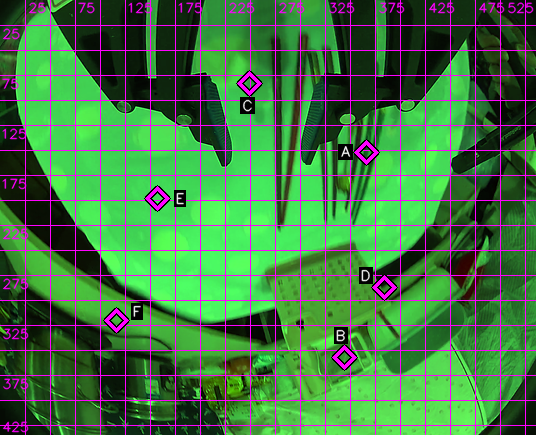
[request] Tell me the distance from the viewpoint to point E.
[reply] 21.0 centimeters
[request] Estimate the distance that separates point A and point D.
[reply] 49.3 centimeters
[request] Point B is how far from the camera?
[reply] 72.5 centimeters
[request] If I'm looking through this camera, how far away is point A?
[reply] 24.3 centimeters
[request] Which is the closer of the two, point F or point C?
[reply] point C
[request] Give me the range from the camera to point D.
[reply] 53.6 centimeters
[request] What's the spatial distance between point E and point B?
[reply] 98.6 centimeters
